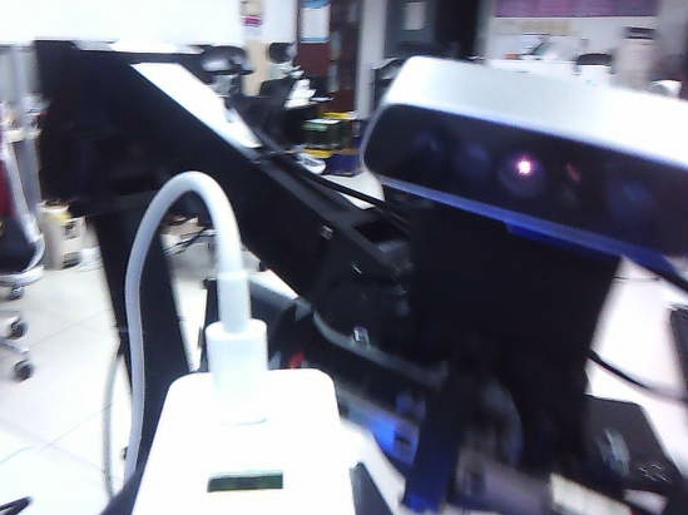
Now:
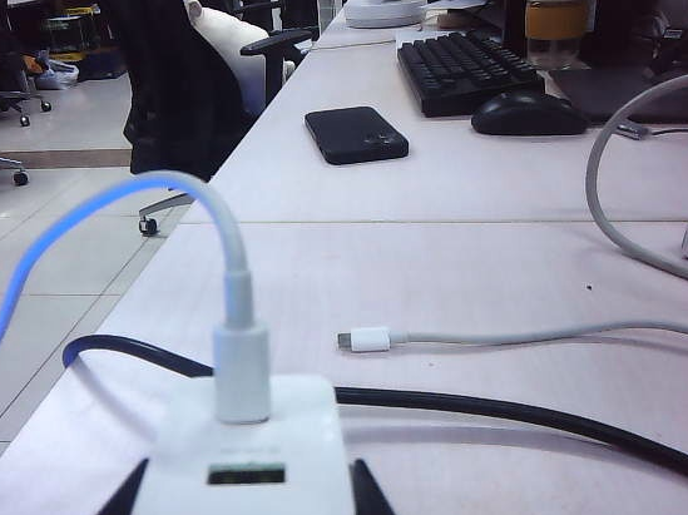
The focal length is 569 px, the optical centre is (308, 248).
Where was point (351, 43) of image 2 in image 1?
hidden
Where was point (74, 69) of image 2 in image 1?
[320, 164]
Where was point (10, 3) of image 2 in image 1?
[286, 106]
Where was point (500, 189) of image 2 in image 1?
out of view
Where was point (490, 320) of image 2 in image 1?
out of view
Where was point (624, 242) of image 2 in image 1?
out of view
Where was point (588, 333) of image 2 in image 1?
out of view
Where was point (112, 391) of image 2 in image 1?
out of view
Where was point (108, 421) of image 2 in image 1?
out of view
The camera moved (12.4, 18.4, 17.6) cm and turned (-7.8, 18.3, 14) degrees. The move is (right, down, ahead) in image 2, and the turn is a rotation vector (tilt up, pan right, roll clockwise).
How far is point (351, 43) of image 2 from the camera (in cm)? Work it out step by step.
In image 1: hidden, so can't triangulate
Depth ≈ 119.3 cm
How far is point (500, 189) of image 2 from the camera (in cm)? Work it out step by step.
In image 1: out of view, so can't triangulate
Depth ≈ 46.4 cm
